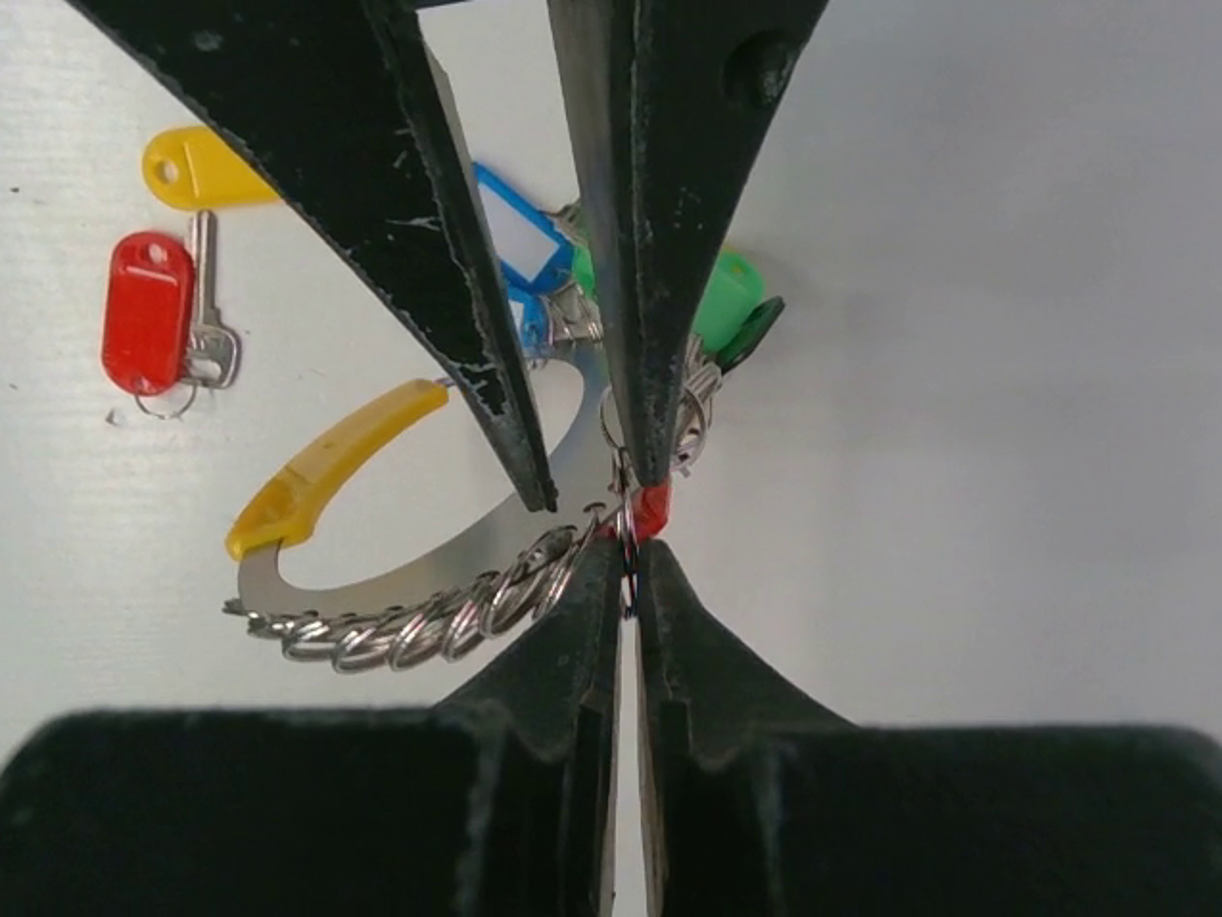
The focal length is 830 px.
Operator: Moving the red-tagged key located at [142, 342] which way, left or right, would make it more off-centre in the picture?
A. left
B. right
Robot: A
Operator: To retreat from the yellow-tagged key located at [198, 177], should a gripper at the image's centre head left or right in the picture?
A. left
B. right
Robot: B
